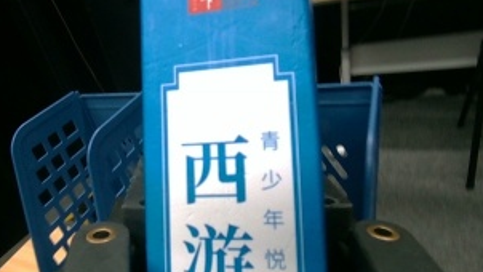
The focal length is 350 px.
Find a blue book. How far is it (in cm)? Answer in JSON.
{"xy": [234, 172], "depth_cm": 7.0}
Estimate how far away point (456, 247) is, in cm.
109.7
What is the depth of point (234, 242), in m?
0.07
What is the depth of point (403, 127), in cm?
168.0
